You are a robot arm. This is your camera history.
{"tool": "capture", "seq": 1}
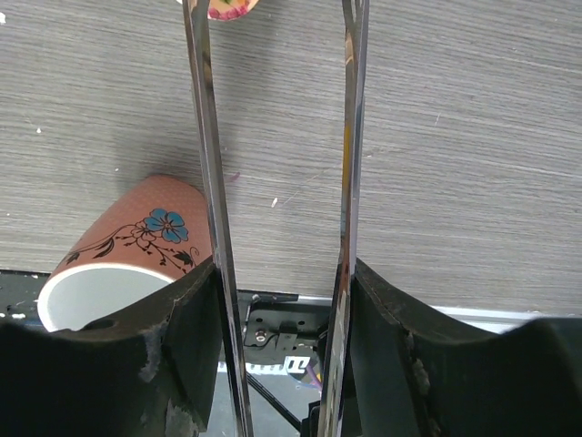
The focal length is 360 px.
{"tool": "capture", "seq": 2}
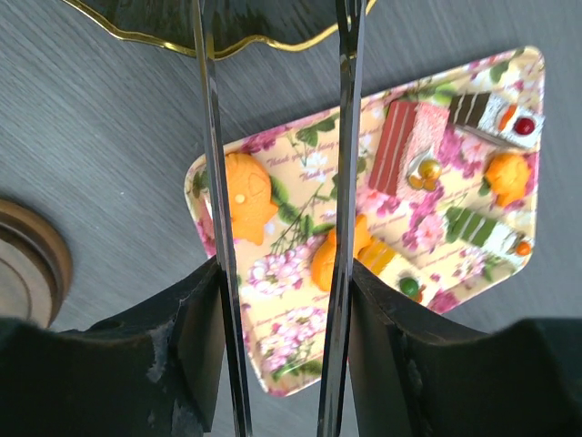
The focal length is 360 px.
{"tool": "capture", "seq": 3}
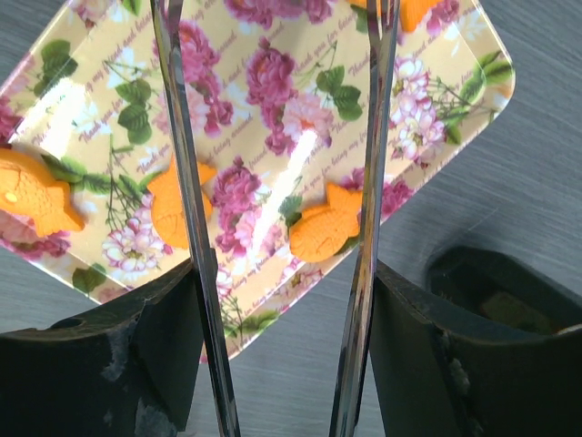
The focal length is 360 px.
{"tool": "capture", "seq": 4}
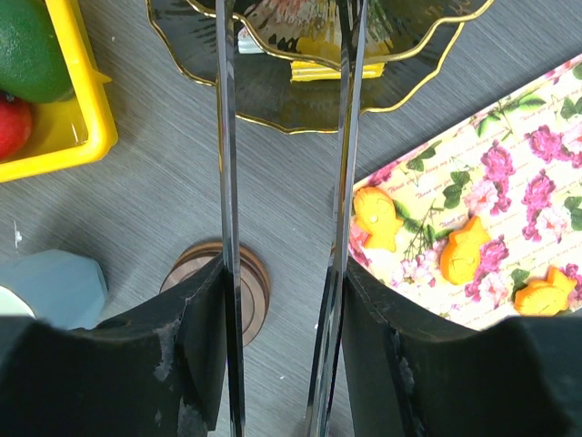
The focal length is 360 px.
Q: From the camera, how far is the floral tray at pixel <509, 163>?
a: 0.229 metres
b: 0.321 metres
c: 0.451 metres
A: b: 0.321 metres
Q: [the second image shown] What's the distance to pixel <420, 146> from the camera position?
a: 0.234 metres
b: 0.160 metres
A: a: 0.234 metres
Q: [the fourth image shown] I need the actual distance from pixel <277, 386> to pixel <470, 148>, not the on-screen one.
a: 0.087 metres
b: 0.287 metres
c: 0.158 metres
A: b: 0.287 metres
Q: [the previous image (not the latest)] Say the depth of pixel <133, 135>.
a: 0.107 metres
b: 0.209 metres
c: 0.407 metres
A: b: 0.209 metres
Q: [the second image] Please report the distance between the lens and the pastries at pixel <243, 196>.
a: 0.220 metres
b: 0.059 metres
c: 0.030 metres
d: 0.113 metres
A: a: 0.220 metres
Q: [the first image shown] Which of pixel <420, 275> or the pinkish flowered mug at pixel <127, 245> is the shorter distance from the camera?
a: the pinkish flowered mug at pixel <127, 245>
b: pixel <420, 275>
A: a: the pinkish flowered mug at pixel <127, 245>
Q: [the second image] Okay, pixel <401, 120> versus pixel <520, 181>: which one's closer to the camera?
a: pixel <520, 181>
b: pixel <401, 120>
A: b: pixel <401, 120>
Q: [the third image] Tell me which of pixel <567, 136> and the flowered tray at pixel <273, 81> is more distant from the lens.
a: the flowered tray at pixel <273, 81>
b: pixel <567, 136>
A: b: pixel <567, 136>
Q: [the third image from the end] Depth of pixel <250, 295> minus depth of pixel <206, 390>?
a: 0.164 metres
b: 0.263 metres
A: a: 0.164 metres
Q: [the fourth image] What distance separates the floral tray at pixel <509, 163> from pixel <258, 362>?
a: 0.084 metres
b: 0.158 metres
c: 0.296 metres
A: c: 0.296 metres
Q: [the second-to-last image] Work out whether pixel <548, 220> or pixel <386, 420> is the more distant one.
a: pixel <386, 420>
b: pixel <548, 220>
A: b: pixel <548, 220>
